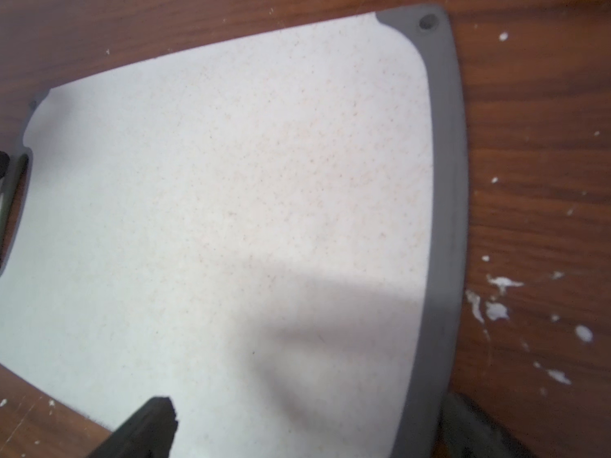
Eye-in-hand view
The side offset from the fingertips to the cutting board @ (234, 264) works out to 3.4 cm to the left.
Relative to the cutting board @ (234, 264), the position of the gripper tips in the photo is lower.
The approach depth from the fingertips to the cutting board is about 6.0 cm.
